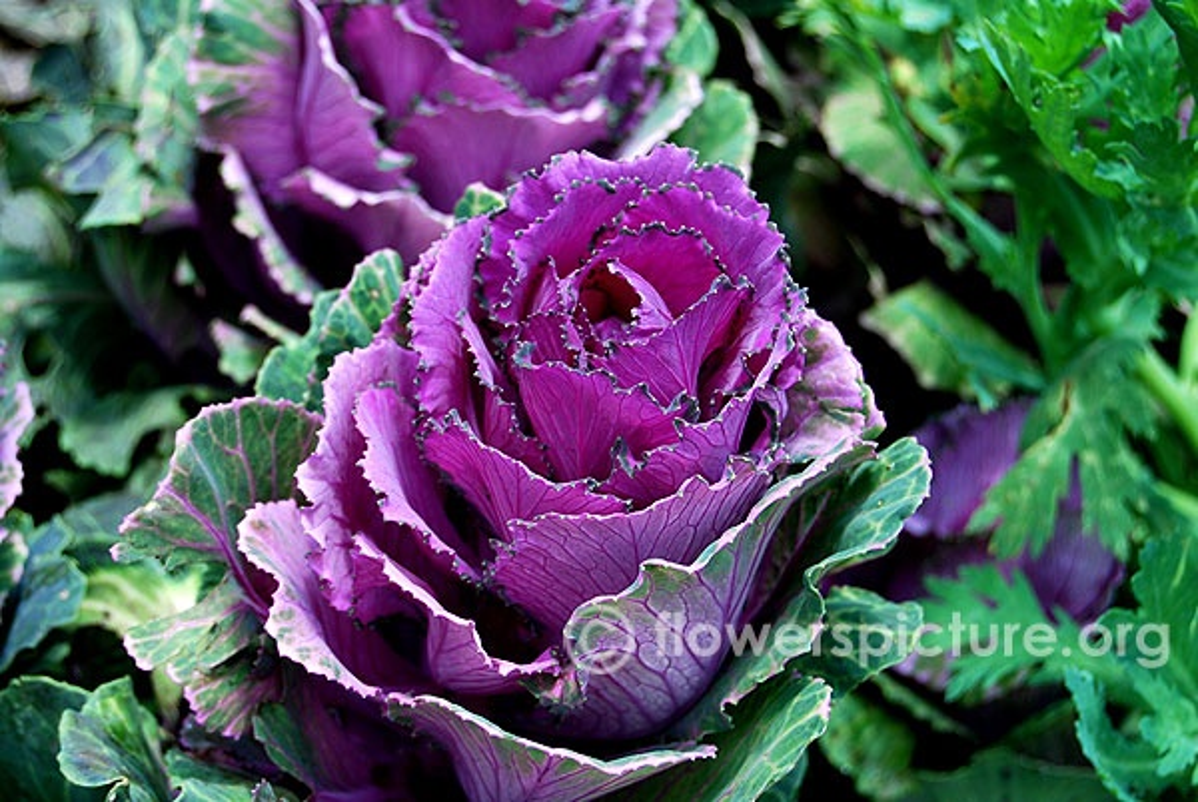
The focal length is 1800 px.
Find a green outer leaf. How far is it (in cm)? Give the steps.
Pixel: (827, 553)
Edges: (695, 737), (919, 445)
Span in the image = sqrt((919 - 695)^2 + (737 - 445)^2) = 368 px
Actual span: about 11.5 cm
Distance from the camera = focal length * actual span / span in the image = 1800 * 11.5 / 368 = 56.2 cm
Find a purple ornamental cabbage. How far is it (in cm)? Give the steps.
Pixel: (963, 495)
Edges: (915, 435), (1109, 603)
Span in the image = sqrt((1109 - 915)^2 + (603 - 435)^2) = 257 px
Actual span: about 10.5 cm
Distance from the camera = focal length * actual span / span in the image = 1800 * 10.5 / 257 = 73.5 cm
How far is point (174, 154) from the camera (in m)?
0.723
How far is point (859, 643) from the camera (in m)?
0.585
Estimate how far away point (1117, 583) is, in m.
0.726
